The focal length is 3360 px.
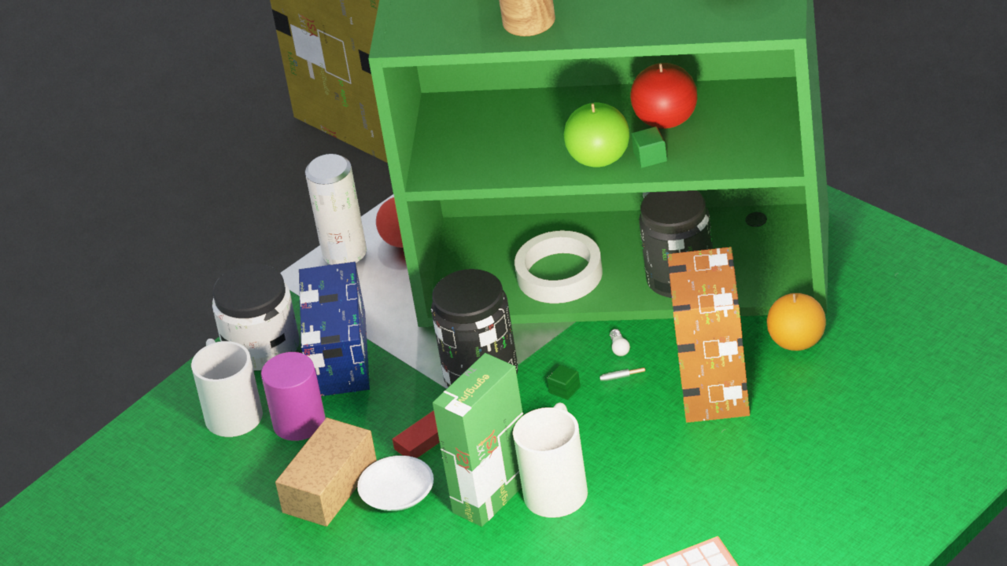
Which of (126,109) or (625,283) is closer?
(625,283)

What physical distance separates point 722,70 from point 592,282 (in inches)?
11.16

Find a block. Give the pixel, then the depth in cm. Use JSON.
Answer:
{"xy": [563, 382], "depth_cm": 370.9}

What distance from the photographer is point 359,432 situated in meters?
3.653

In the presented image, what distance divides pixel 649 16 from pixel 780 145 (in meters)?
0.227

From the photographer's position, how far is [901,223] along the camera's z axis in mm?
3881

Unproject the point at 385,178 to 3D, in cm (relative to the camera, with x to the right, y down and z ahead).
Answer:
(-19.4, -17.3, 553.7)

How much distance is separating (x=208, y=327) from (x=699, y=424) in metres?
1.776

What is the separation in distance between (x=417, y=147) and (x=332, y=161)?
14.7cm

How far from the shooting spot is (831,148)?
214.82 inches

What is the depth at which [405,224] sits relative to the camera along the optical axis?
374.3 centimetres

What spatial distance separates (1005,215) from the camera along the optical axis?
528.0cm

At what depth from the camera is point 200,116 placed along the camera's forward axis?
572.3cm

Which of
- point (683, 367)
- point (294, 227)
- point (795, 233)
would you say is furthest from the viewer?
point (294, 227)

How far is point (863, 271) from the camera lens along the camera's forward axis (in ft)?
12.552

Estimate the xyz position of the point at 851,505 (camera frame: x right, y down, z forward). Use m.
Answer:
(0.367, 0.235, 3.548)

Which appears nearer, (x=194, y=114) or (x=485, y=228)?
(x=485, y=228)

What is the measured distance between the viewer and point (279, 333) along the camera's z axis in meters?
3.793
